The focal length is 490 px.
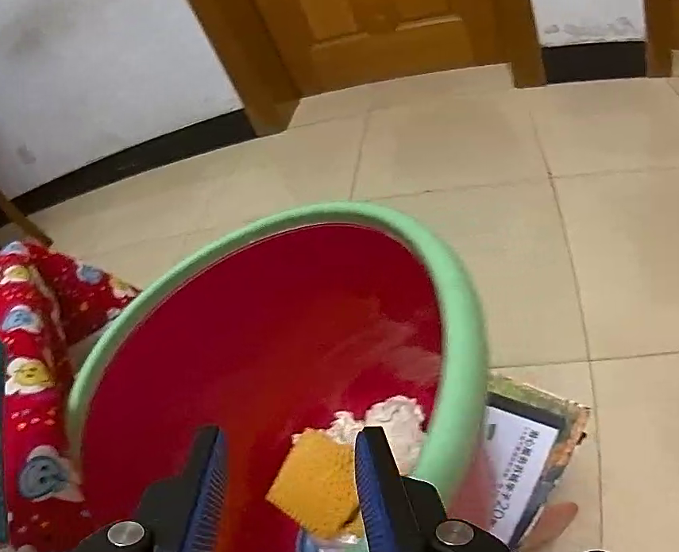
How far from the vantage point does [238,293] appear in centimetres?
33.7

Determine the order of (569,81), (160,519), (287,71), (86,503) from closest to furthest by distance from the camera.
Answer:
(160,519), (86,503), (569,81), (287,71)

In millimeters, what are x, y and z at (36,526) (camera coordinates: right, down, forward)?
(-133, 109, 166)

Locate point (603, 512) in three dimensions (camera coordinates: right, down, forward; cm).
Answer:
(37.7, 31.6, 55.3)

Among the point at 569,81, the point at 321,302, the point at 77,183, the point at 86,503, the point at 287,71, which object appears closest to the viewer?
the point at 86,503

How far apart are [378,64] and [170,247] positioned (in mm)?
956

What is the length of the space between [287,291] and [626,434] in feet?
1.93

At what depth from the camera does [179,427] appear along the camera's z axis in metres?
0.34

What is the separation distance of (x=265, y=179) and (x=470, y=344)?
1355mm

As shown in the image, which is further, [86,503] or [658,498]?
[658,498]

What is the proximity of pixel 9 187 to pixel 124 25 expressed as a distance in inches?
46.78

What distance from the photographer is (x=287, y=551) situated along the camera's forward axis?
373mm

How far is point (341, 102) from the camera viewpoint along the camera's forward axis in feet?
5.45

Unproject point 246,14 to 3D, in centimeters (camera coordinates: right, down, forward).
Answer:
(-29.5, -89.7, 148.4)

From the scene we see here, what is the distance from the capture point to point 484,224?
3.369 feet

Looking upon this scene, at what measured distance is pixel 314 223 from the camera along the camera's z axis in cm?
30.0

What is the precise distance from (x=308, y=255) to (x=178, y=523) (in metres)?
0.25

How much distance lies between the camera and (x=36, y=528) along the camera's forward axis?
0.541 ft

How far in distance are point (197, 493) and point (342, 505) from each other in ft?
1.02

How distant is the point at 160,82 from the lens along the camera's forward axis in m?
1.57

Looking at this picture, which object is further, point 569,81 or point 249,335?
point 569,81

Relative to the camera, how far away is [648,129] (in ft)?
3.50
